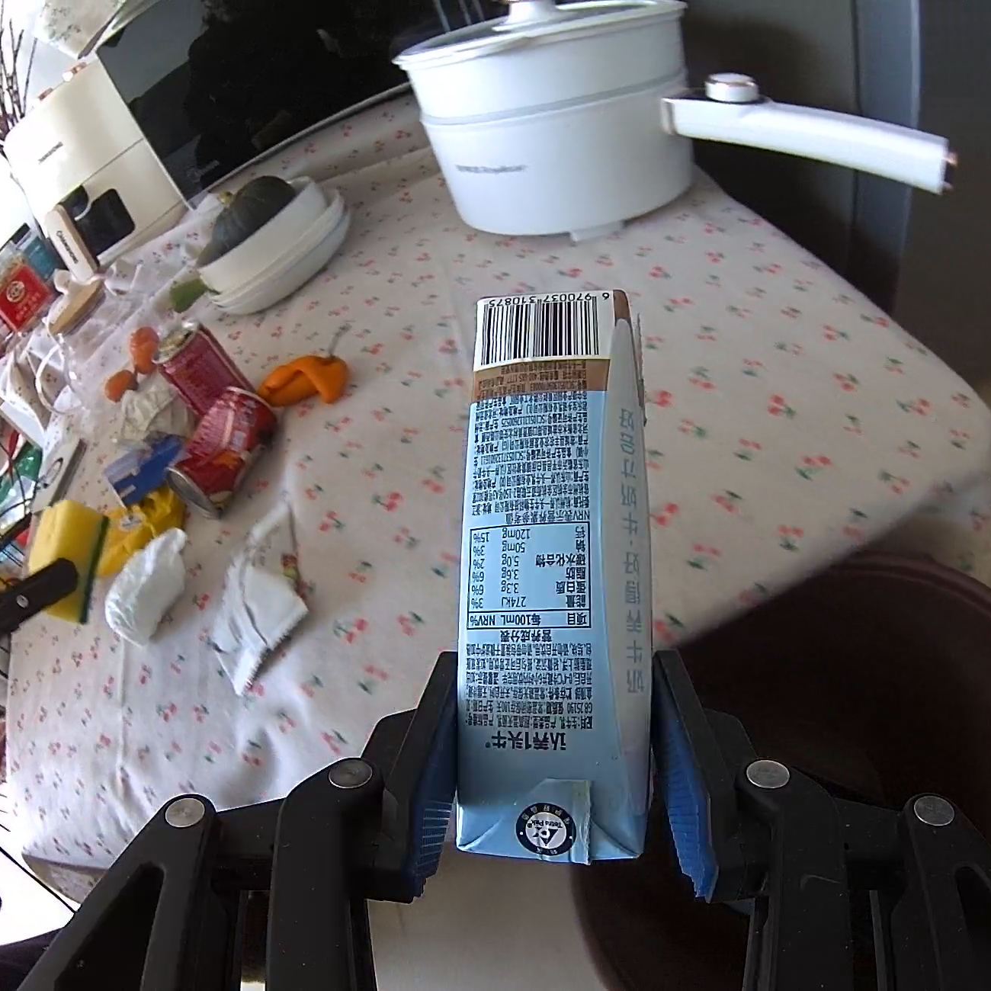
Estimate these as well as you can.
In reality, the light blue milk carton is 4 centimetres wide.
Of the white tissue and the light blue milk carton, the lower depth value goes to the light blue milk carton.
The torn white wrapper appears at a camera distance of 26 centimetres.
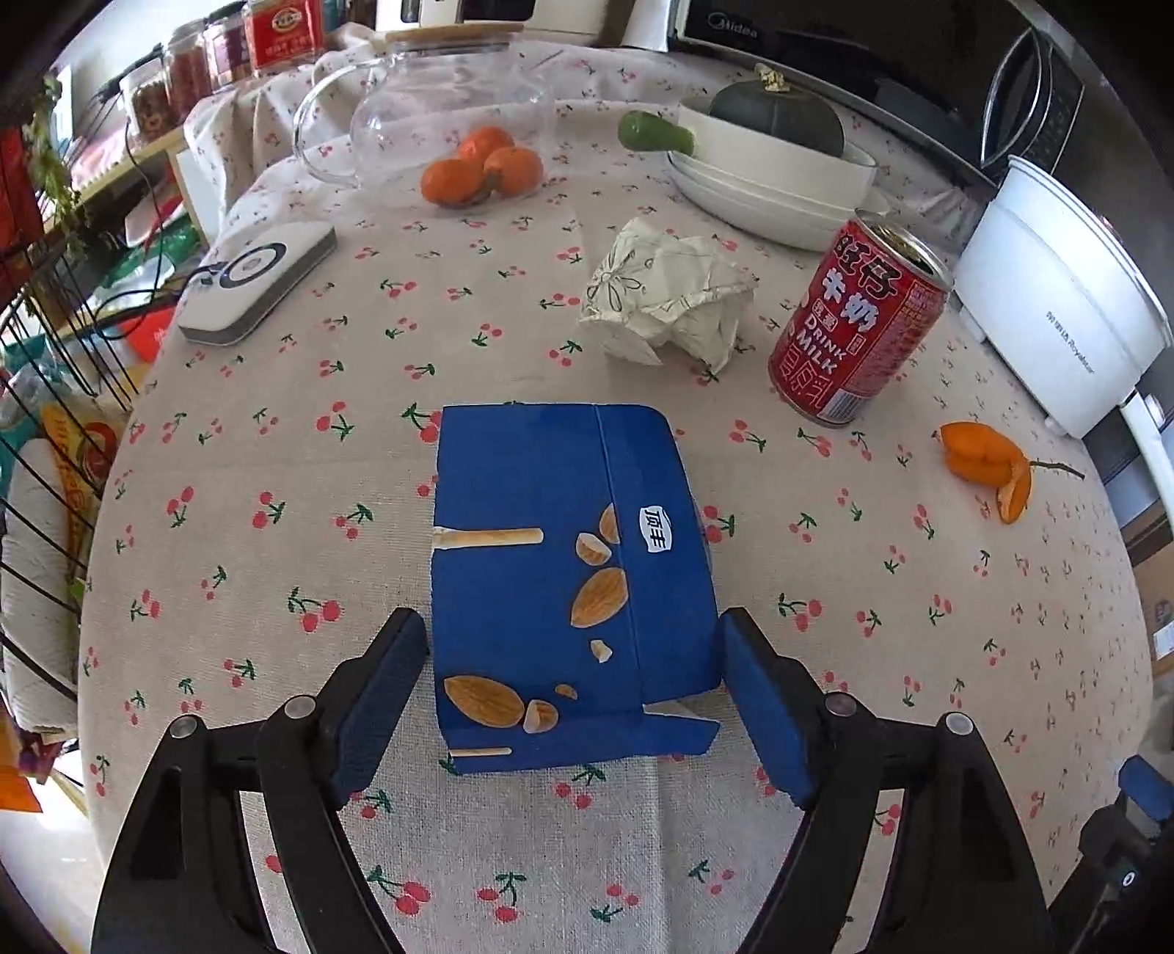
In reality, the flattened blue snack box is 7 centimetres wide.
Of the crumpled paper wrapper and the flattened blue snack box, the lower depth value goes to the flattened blue snack box.
The cherry-print tablecloth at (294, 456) appears at a camera distance of 14 centimetres.
